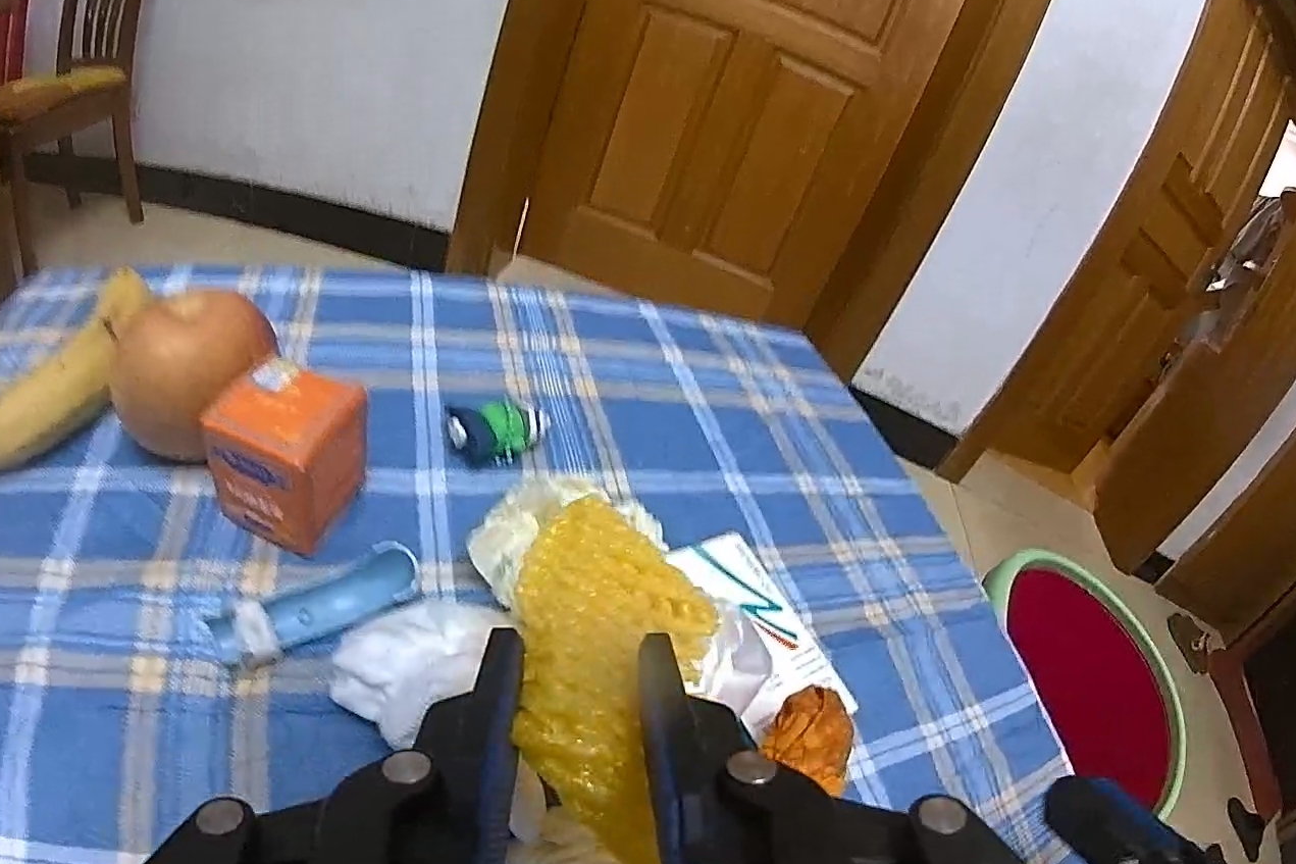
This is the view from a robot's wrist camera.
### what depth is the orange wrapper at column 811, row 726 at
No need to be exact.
roughly 17 cm

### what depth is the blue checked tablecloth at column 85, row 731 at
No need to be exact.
roughly 14 cm

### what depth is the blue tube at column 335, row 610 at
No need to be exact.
roughly 19 cm

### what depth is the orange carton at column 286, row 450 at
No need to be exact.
roughly 18 cm

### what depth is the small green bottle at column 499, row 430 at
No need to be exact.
roughly 26 cm

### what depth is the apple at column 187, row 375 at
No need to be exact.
roughly 18 cm

